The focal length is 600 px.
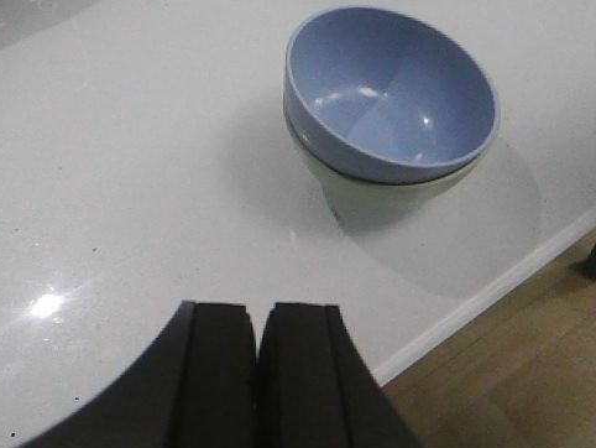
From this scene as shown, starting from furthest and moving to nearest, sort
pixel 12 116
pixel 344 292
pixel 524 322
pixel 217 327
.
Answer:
pixel 524 322
pixel 12 116
pixel 344 292
pixel 217 327

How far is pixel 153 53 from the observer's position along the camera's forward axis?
1.591 feet

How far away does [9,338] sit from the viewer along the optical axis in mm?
360

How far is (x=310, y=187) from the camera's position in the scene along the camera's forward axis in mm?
416

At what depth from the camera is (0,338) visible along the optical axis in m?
0.360

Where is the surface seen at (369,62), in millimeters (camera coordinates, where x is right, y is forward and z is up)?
(49, 422, 112)

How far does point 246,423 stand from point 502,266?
33.3 centimetres

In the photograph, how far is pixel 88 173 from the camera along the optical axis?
42.1cm

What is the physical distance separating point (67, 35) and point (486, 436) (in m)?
0.969

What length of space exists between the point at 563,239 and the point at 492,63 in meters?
0.154

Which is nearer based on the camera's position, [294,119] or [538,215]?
[294,119]

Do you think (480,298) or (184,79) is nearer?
(480,298)

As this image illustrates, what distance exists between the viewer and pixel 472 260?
1.275ft

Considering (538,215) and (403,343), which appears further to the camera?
(538,215)

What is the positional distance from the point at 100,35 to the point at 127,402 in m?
0.474

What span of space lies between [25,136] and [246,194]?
6.88 inches

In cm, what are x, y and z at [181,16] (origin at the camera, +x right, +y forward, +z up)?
(-9.9, 50.7, 17.6)

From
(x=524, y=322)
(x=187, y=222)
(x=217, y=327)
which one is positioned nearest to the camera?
(x=217, y=327)

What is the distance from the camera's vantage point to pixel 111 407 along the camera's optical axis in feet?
0.261

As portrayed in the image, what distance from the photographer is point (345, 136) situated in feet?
1.326

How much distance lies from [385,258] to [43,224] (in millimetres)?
227

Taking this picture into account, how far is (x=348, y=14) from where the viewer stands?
39.8 centimetres

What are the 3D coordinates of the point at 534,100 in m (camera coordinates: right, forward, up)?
(0.172, 0.456, 0.090)
